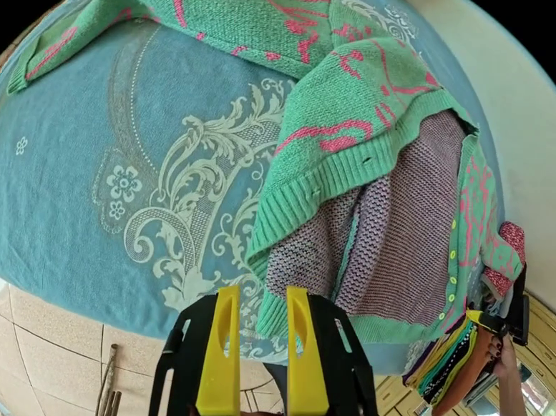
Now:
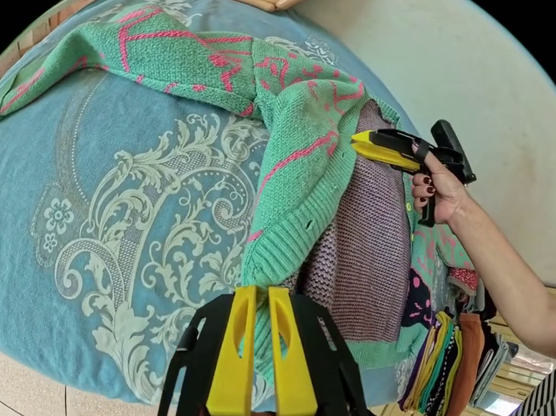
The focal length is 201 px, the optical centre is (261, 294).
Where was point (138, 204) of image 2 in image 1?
[211, 175]
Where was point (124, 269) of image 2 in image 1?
[195, 238]
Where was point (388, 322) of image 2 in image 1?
[415, 307]
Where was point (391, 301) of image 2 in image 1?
[422, 289]
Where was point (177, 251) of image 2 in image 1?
[246, 223]
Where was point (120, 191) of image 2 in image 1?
[191, 161]
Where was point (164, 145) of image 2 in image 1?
[238, 112]
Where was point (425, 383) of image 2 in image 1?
[431, 367]
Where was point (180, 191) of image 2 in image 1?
[253, 165]
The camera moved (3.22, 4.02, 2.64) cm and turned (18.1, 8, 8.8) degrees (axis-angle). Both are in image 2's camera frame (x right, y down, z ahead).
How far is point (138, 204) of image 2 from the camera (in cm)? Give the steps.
Same point in image 1: (211, 175)
Lens distortion: too large to triangulate
Depth ~ 16.1 cm
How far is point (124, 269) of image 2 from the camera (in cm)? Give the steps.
Same point in image 1: (195, 238)
Lens distortion: too large to triangulate
Depth ~ 16.3 cm
